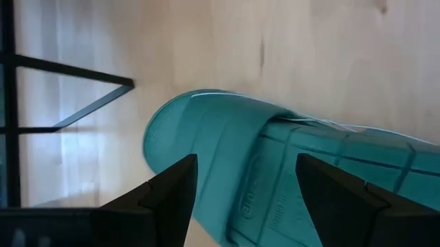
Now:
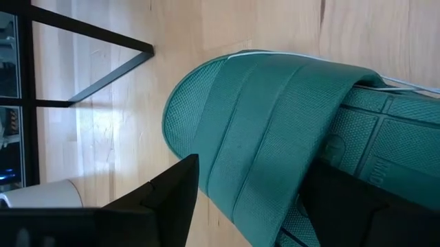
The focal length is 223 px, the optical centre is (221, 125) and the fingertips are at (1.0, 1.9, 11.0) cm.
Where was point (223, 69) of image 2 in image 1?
[189, 104]
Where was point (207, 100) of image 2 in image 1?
[177, 128]
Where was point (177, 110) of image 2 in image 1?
[154, 135]
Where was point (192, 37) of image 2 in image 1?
[166, 73]
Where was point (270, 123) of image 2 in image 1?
[219, 147]
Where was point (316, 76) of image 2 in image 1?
[247, 113]
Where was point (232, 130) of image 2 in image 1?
[194, 152]
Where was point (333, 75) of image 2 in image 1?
[257, 113]
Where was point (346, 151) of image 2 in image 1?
[267, 170]
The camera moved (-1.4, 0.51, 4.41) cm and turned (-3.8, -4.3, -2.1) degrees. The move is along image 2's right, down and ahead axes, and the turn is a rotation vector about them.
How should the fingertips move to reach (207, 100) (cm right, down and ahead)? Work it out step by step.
Match in image 1: (177, 128)
Lens distortion: small
Corrected for the turn = (177, 128) rotated by (3.8, 4.3, 2.1) degrees = (194, 112)
Disparity in x = 194 − 207 = -13 px
Pixels from centre = 194 − 221 = -27 px
Depth = (focal length × move right − pixels from centre × move ahead) ÷ disparity = (223 × (-1.4) − (-27) × 4.41) ÷ (-13) = (-312.2 − (-119.07)) ÷ (-13) = -193.13 ÷ (-13) = 14.9 cm
Right of the camera = (x − centre x) × depth ÷ focal length = (207 − 221) × 14.9 ÷ 223 = -0.9 cm
Down from the camera = (y − centre y) × depth ÷ focal length = (100 − 125) × 14.9 ÷ 223 = -1.7 cm
Offset = (right, down, depth) − fingertips = (-0.9, -1.7, 14.9) − (1.0, 1.9, 11.0) = (-1.9, -3.6, 3.9) cm
Between the fingers? no
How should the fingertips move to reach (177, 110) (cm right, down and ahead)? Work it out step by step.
Match in image 1: (154, 135)
Lens distortion: small
Corrected for the turn = (154, 135) rotated by (3.8, 4.3, 2.1) degrees = (172, 118)
Disparity in y = 118 − 110 = 8 px, too small to triangulate
Depth by eye ≈ 18.5 cm
Right of the camera = (x − centre x) × depth ÷ focal length = (177 − 221) × 18.5 ÷ 223 = -3.7 cm
Down from the camera = (y − centre y) × depth ÷ focal length = (110 − 125) × 18.5 ÷ 223 = -1.2 cm
Offset = (right, down, depth) − fingertips = (-3.7, -1.2, 18.5) − (1.0, 1.9, 11.0) = (-4.7, -3.1, 7.5) cm
Between the fingers? no
